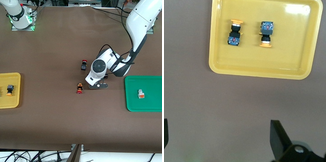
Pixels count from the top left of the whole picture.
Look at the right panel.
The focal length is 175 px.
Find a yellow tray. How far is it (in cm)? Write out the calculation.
Location: (218, 41)
Opposite edges: (210, 29), (317, 38)
Size in the image = √((317 − 210)² + (38 − 29)²) = 107 px
Actual size ≈ 33.7 cm
Distance from the camera = focal length × actual size ÷ size in the image = 175 × 33.7 ÷ 107 = 55.1 cm
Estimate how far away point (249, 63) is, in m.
0.586
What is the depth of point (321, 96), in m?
0.614
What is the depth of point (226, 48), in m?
0.572
